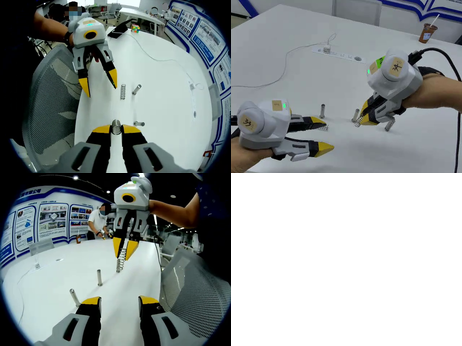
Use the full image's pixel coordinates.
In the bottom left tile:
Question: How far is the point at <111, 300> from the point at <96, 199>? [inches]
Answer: 133.9 inches.

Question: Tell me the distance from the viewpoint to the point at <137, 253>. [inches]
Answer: 24.4 inches.

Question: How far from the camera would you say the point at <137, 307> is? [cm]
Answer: 17.1 centimeters.

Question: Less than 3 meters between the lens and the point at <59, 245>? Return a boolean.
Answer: True

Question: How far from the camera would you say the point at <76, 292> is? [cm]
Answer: 19.9 centimeters.

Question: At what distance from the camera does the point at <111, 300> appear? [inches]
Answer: 7.6 inches.

